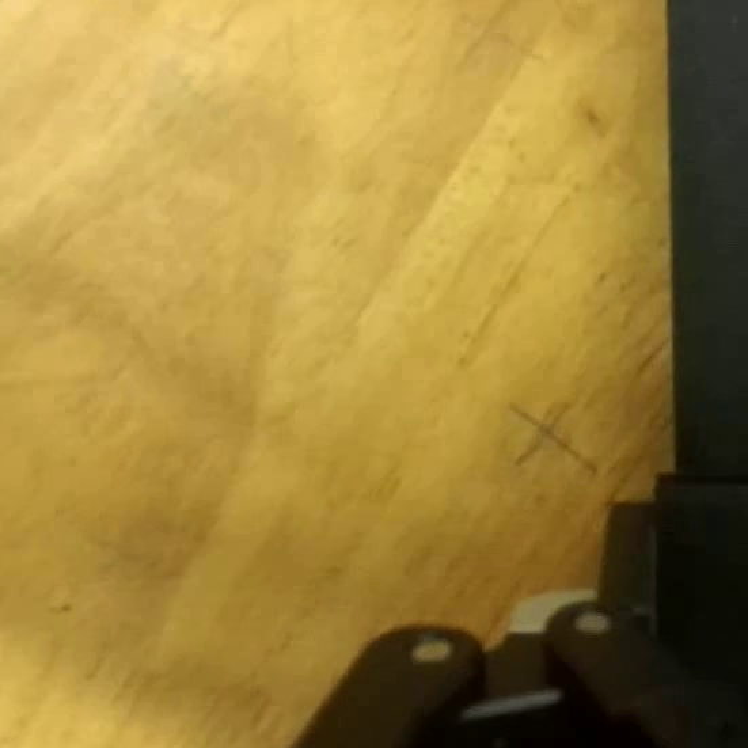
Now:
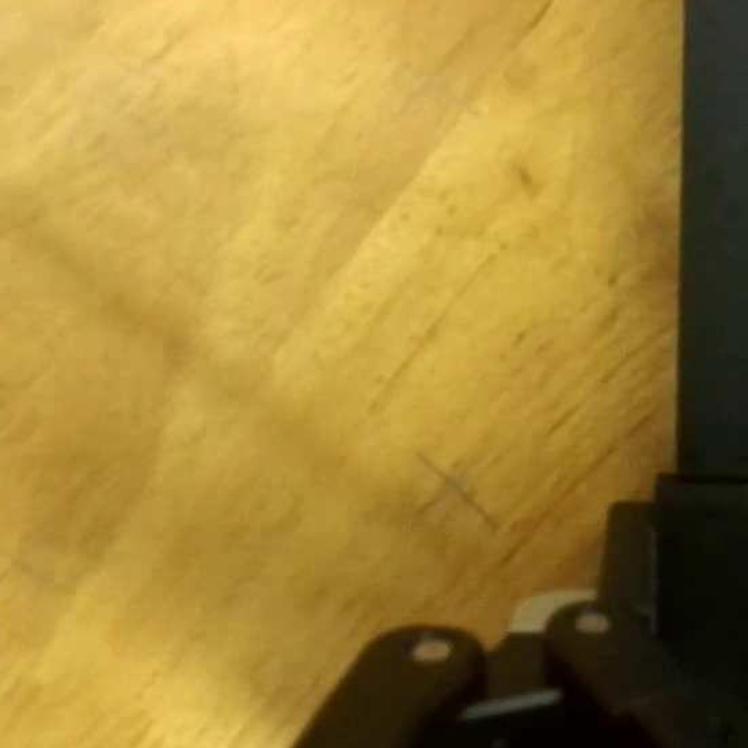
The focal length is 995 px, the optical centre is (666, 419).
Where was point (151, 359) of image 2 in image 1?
[237, 336]
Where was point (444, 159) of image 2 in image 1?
[509, 107]
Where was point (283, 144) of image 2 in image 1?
[348, 108]
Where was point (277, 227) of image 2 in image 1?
[350, 192]
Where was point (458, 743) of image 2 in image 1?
on the gripper
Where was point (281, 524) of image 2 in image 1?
[380, 489]
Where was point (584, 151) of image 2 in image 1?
[648, 85]
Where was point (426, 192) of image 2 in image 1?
[495, 142]
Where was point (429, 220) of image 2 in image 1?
[500, 170]
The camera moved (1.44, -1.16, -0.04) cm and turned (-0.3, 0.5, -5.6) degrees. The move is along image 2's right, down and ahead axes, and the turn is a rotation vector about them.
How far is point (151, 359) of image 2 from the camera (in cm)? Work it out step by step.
In image 1: (237, 336)
Lens distortion: small
Without the rotation = (237, 336) rotated by (0.3, -0.5, 5.6) degrees = (237, 288)
Parallax in x = 237 - 151 = 86 px
Pixels from centre = 237 - 666 = -429 px
Depth = (focal length * move right - pixels from centre * move ahead) / parallax = (995 * 1.44 - (-429) * (-0.04)) / 86 = (1432.8 - 17.16) / 86 = 1415.64 / 86 = 16.5 cm
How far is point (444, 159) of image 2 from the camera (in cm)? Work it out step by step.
In image 1: (509, 107)
Lens distortion: small
Without the rotation = (509, 107) rotated by (0.3, -0.5, 5.6) degrees = (531, 87)
Parallax in x = 531 - 444 = 87 px
Pixels from centre = 531 - 666 = -135 px
Depth = (focal length * move right - pixels from centre * move ahead) / parallax = (995 * 1.44 - (-135) * (-0.04)) / 87 = (1432.8 - 5.4) / 87 = 1427.4 / 87 = 16.4 cm
